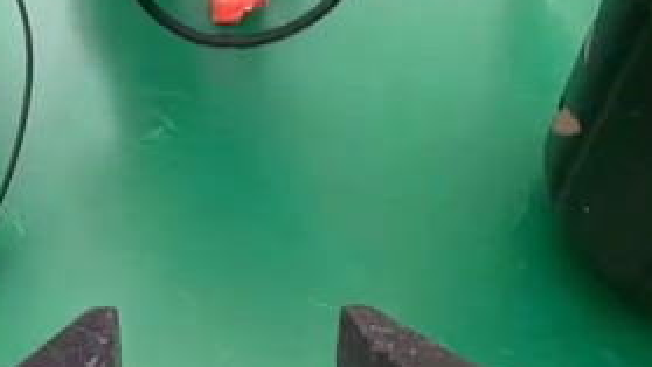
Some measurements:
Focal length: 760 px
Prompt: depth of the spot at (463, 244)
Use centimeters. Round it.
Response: 37

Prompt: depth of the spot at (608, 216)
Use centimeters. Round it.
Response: 33

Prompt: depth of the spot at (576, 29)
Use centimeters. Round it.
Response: 49

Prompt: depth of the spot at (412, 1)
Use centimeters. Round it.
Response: 49

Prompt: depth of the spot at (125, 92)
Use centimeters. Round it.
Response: 40

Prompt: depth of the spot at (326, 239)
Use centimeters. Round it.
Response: 36

